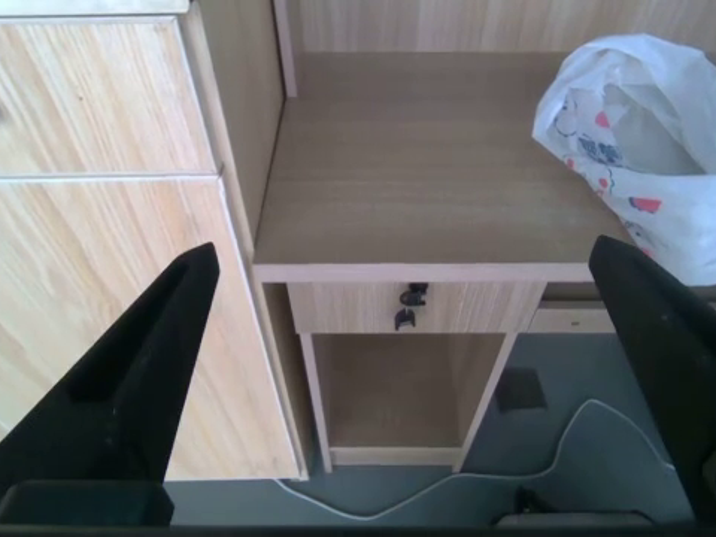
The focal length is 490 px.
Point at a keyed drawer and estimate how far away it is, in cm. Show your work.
Position in the image: (337, 308)
Edge pixels: (293, 309), (534, 306)
Size in the image = √((534 − 293)² + (309 − 306)²) = 241 px
True size ≈ 29.1 cm
Distance = focal length × true size / size in the image = 490 × 29.1 / 241 = 59.2 cm
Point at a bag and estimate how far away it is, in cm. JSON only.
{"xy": [643, 124], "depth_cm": 65.3}
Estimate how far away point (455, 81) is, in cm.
73.2
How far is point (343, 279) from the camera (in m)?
0.516
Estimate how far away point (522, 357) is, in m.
1.232
